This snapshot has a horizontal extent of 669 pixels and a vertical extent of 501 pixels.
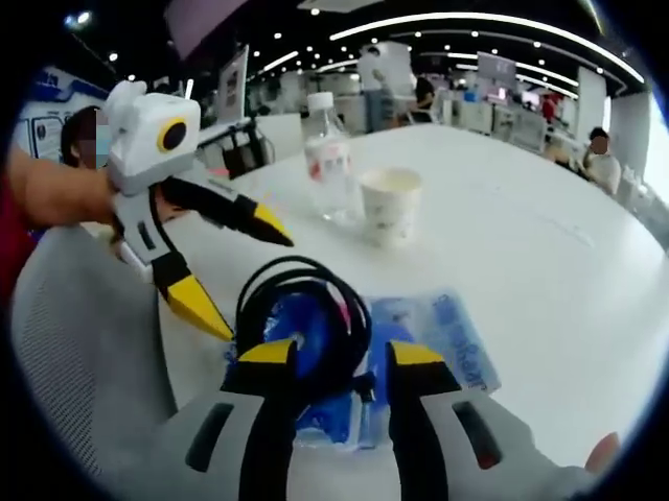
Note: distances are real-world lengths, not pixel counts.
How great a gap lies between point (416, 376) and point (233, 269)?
0.826ft

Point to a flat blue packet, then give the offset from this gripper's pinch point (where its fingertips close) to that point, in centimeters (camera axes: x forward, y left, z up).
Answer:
[444, 334], offset (2.0, -7.0, -1.3)

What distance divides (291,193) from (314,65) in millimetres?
5694

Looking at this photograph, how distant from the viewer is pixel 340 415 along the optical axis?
10.8 cm

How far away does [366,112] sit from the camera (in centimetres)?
316.8

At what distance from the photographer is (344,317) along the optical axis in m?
0.135

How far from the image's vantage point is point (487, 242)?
246 millimetres

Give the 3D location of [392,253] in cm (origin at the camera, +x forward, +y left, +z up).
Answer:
(25.4, -6.3, -0.7)

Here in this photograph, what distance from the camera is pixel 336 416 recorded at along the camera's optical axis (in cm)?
10.7

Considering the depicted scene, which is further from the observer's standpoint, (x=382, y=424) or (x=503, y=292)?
(x=503, y=292)

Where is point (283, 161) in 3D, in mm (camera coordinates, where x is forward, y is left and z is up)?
(587, 156, 244)

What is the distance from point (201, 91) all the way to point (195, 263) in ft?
16.780

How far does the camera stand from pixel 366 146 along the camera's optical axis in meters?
0.610

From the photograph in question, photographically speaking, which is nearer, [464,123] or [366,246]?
[366,246]

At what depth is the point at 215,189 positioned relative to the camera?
168 millimetres

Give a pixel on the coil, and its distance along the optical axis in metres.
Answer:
[303,287], 0.163 metres

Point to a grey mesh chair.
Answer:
[84,344]

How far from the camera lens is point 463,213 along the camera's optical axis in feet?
0.990

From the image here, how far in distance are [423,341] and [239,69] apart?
0.759m

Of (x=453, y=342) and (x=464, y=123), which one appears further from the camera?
(x=464, y=123)

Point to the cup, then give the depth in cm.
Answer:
(389, 204), 21.7 cm
